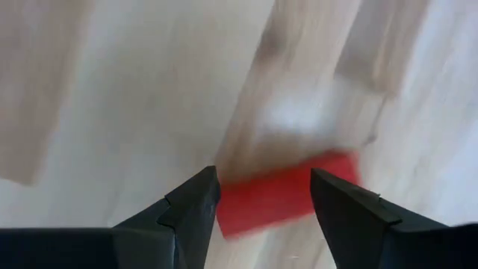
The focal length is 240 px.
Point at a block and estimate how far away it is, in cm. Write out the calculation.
Position in the image: (287, 192)
Opposite edges: (280, 169), (295, 219)
Apparent span = √((295 − 280)² + (219 − 169)²) = 52 px
True span ≈ 2.7 cm
Distance from the camera = focal length × true span / apparent span = 240 × 2.7 / 52 = 12.5 cm
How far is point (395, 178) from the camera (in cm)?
13.7
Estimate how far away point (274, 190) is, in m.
0.13
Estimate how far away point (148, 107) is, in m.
0.13
